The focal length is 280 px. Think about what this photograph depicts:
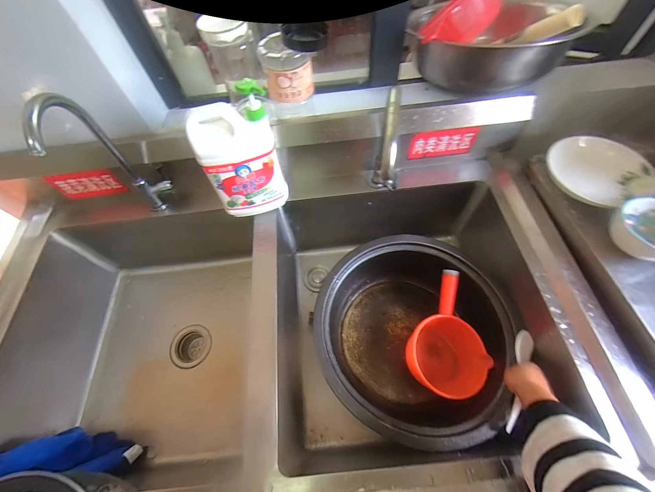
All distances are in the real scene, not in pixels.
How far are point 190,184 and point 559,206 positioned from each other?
86.2 cm

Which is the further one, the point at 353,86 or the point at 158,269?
the point at 158,269

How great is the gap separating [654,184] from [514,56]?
34.7 centimetres

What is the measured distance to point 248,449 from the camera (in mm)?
457

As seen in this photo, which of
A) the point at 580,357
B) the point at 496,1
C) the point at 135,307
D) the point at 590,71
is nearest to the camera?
the point at 580,357

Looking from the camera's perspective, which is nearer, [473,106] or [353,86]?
[473,106]

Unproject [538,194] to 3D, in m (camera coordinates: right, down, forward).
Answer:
(0.449, -0.109, 0.606)

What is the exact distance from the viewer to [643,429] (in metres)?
0.415

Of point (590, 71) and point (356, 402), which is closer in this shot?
point (356, 402)

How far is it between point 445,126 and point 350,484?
26.59 inches

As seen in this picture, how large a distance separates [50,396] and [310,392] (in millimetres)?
605

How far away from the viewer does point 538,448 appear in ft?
1.126

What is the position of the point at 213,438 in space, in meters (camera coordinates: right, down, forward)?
(-0.289, 0.488, 0.722)

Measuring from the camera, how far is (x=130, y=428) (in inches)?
28.46

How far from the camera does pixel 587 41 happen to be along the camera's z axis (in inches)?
28.00

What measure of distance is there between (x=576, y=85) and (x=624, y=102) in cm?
10.1

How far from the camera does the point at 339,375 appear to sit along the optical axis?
1.865ft

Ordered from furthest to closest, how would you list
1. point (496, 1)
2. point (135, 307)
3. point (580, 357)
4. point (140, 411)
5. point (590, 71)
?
point (135, 307) → point (140, 411) → point (590, 71) → point (496, 1) → point (580, 357)

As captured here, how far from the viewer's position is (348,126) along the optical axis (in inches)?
24.02

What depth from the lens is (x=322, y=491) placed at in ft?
1.382

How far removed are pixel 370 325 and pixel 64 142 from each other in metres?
0.802

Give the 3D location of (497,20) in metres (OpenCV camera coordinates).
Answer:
(0.376, -0.498, 0.631)

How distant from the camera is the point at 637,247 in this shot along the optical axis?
477 mm
